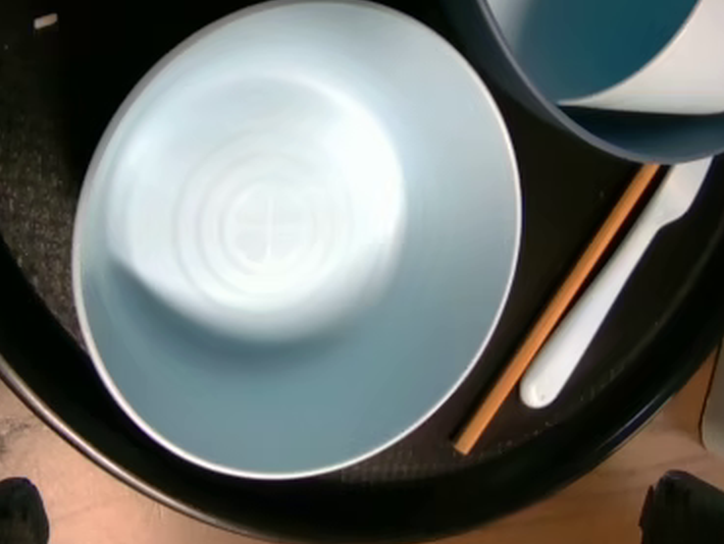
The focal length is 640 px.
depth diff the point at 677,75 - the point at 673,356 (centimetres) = -12.2
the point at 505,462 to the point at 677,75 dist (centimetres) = 16.6
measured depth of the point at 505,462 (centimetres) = 27.0
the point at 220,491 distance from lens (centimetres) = 19.9
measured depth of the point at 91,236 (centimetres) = 13.4
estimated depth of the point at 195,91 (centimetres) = 16.9
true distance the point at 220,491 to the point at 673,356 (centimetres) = 21.7
